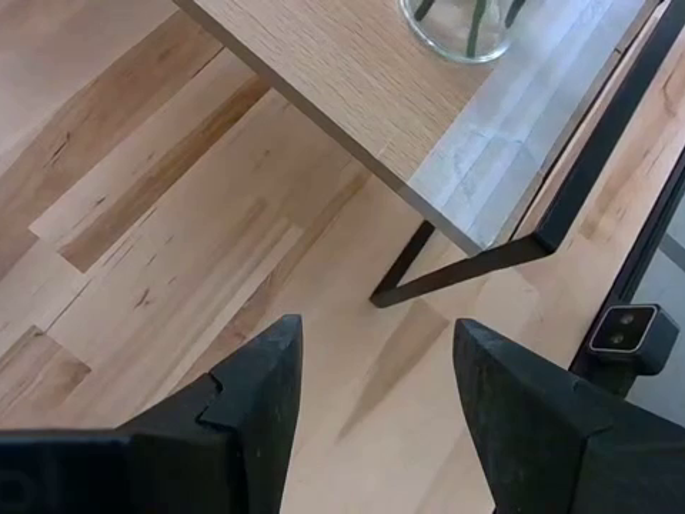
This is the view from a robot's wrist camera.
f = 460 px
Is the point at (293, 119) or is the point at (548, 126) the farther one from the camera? the point at (293, 119)
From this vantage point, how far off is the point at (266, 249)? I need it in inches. about 12.6 inches
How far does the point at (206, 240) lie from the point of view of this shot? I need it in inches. about 12.2 inches
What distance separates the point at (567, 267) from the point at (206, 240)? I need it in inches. about 11.4 inches
